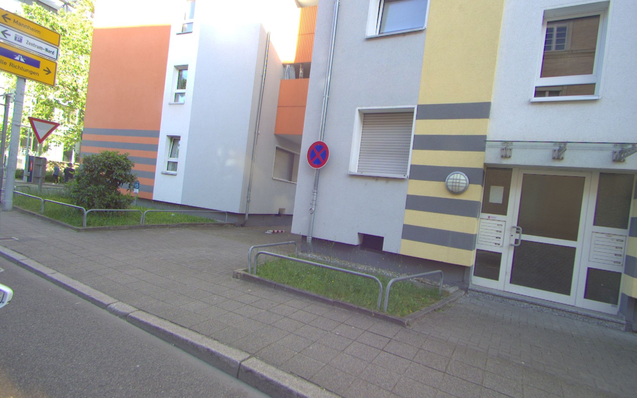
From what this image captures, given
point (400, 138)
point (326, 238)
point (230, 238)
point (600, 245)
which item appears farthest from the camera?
point (230, 238)

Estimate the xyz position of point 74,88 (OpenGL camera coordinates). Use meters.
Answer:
(-23.55, 11.02, -31.44)

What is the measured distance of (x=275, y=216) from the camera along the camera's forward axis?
14561 mm

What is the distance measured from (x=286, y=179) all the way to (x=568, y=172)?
1121cm

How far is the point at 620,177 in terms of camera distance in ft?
17.1

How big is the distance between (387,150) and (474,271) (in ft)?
9.28

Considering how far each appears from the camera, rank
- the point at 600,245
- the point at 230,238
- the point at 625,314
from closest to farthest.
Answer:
the point at 625,314
the point at 600,245
the point at 230,238

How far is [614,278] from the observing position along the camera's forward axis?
5.10 meters

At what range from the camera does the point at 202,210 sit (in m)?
12.8

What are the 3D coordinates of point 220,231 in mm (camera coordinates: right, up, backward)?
(-3223, -728, -10567)

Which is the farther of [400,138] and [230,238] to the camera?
[230,238]

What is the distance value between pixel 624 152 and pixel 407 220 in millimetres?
3300

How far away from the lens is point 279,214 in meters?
14.8

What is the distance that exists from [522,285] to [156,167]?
13461 mm

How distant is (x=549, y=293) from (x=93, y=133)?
60.6 feet

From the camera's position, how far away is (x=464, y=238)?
5.76 metres

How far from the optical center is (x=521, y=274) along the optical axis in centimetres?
566

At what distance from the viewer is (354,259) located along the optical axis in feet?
22.9

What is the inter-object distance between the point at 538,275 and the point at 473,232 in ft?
4.10

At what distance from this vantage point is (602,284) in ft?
16.8

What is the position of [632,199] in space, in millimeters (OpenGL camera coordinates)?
(4816, 125, -5045)

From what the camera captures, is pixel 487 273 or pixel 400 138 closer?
pixel 487 273

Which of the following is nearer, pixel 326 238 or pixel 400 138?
pixel 400 138
